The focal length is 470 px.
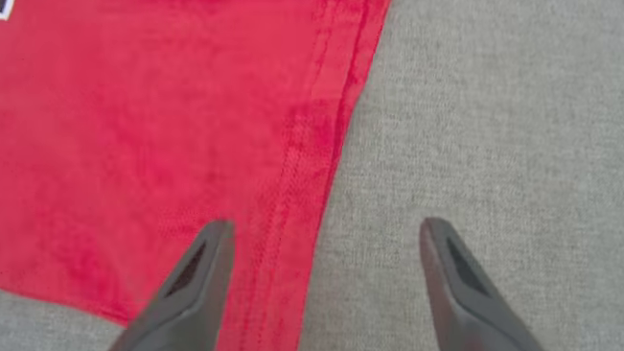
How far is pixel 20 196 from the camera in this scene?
169 mm

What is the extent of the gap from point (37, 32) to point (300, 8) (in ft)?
0.35

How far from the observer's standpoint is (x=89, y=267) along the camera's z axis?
16.1cm

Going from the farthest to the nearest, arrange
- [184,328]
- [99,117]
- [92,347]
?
1. [99,117]
2. [92,347]
3. [184,328]

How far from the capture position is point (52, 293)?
0.524 feet

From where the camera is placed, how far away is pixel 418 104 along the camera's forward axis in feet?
0.62

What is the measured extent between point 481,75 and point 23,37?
186mm

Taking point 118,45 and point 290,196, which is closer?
point 290,196

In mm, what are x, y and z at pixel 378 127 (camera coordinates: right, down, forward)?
(26, -19, 183)

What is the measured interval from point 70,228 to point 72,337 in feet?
0.12

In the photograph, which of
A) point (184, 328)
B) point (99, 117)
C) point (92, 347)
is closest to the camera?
point (184, 328)

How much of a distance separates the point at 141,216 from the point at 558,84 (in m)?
0.18

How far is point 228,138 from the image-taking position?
17.8 cm

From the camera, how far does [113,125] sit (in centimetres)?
17.8

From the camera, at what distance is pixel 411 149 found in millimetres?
180

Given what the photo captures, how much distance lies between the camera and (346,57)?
19.2cm

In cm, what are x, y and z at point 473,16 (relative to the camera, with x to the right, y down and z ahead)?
(7.3, -7.2, 20.9)

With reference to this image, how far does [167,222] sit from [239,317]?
0.04m

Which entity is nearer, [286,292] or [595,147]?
[286,292]

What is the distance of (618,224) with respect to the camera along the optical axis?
6.74 inches

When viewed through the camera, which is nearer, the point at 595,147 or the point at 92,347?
the point at 92,347

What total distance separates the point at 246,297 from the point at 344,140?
6.8cm

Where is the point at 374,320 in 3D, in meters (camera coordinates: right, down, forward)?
(0.021, 0.049, 0.158)
